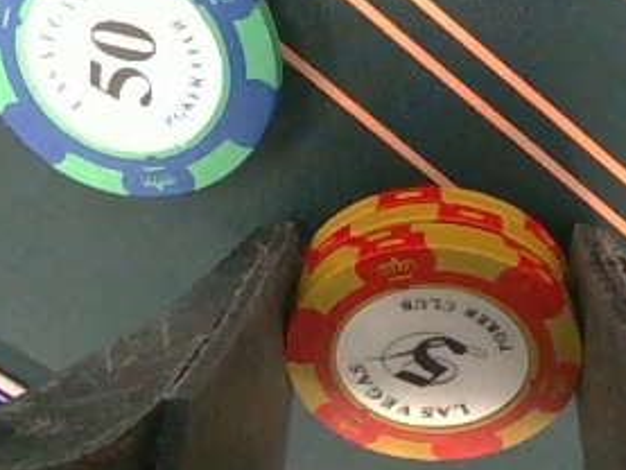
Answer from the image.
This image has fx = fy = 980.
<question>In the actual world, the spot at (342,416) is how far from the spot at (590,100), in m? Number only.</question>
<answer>0.057</answer>
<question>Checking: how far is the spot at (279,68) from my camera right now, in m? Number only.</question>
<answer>0.124</answer>
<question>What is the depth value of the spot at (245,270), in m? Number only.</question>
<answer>0.123</answer>
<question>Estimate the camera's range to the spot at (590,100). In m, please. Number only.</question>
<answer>0.133</answer>
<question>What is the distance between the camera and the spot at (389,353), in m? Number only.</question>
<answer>0.136</answer>
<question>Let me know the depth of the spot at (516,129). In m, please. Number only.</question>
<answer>0.138</answer>
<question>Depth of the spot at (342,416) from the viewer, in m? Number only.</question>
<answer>0.144</answer>
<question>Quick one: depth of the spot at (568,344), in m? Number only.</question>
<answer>0.132</answer>
